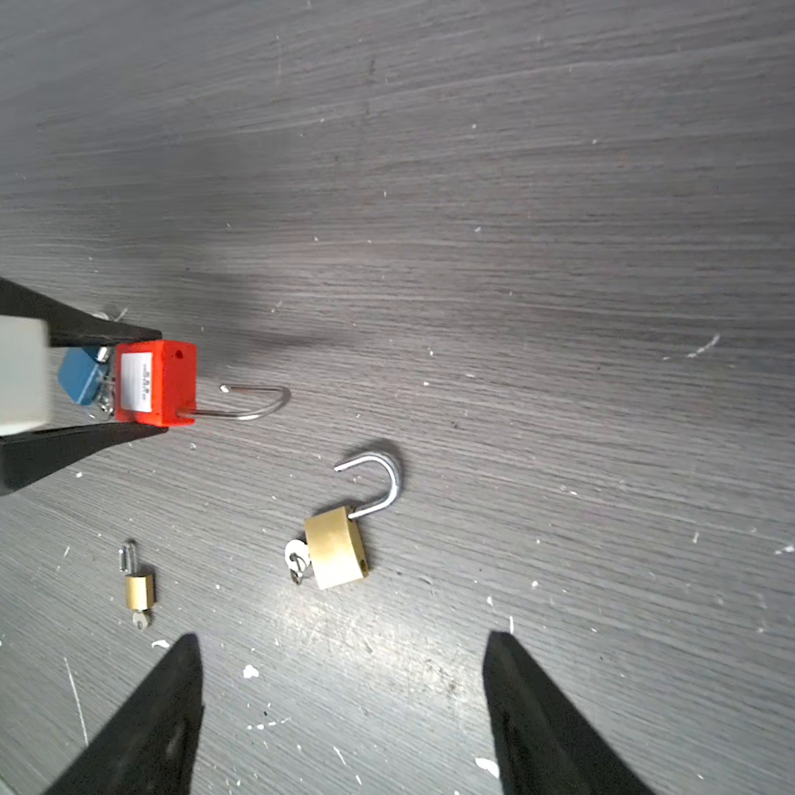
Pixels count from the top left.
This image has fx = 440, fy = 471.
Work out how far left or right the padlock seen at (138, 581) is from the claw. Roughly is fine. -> 14 cm left to line up with the padlock seen at (138, 581).
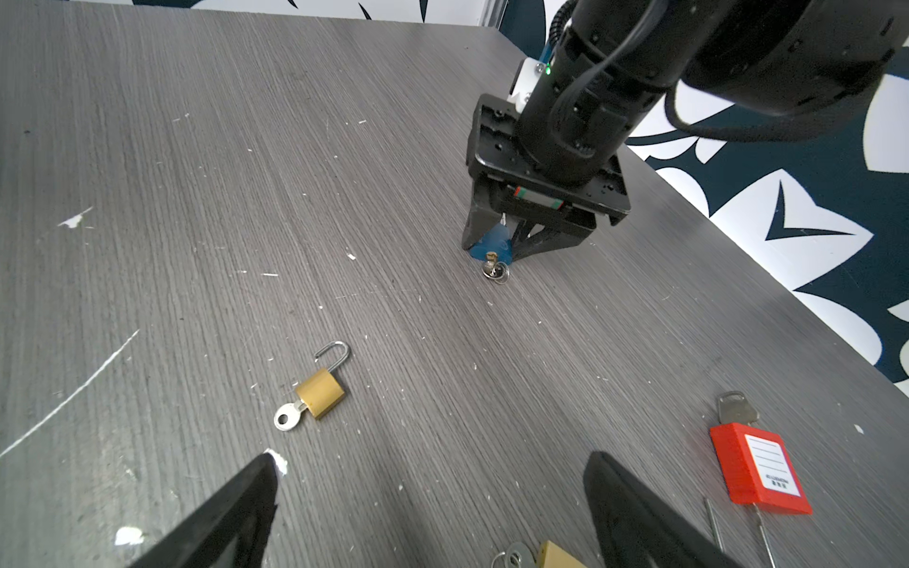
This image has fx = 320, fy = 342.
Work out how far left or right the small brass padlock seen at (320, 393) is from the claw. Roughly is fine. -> 6 cm left to line up with the small brass padlock seen at (320, 393).
